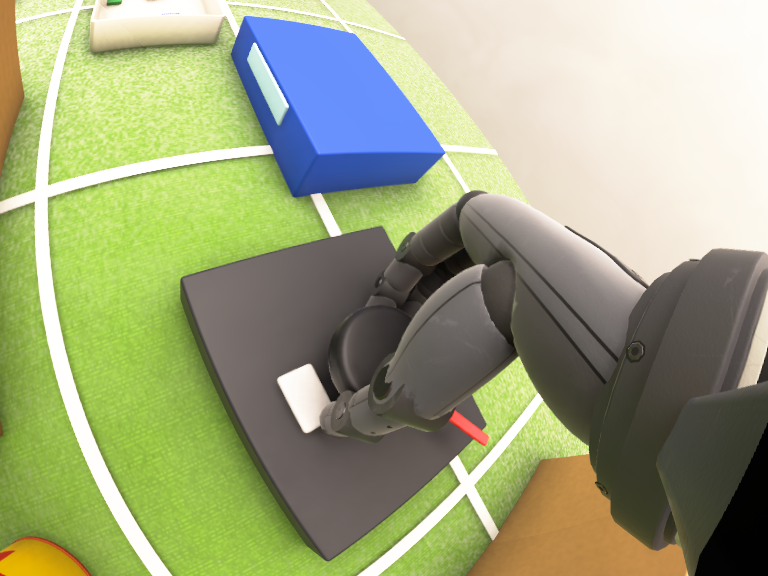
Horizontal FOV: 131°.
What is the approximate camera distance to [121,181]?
0.166 m

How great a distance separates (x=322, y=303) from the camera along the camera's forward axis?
183 mm

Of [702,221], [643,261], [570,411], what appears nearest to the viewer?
[570,411]

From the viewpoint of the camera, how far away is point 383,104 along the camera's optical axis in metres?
0.268

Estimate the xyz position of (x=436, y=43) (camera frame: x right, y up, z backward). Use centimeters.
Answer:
(20.2, 93.9, -103.9)

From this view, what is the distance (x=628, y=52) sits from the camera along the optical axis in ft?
1.978

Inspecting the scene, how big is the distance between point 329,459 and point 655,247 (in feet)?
3.371

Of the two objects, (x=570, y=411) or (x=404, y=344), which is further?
(x=404, y=344)

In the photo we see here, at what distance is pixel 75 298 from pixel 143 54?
0.248 m

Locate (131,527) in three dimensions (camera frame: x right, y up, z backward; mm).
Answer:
(-124, -118, -101)

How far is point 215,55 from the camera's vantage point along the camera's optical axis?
0.830ft

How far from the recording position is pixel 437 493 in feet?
0.666

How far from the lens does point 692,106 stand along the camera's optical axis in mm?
531

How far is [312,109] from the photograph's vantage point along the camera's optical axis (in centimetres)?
21.5

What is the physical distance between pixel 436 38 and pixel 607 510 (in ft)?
4.638

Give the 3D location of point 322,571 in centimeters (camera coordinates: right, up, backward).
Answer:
(-3.5, -16.3, -14.2)

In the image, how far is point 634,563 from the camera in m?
0.106

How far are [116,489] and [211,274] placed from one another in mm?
124

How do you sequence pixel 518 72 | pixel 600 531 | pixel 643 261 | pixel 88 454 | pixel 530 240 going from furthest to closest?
pixel 518 72, pixel 643 261, pixel 600 531, pixel 88 454, pixel 530 240

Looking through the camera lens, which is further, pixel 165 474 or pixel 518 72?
pixel 518 72

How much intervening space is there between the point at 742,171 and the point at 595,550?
3.293 ft

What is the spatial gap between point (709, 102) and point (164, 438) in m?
1.189

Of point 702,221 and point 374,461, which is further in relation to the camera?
point 702,221
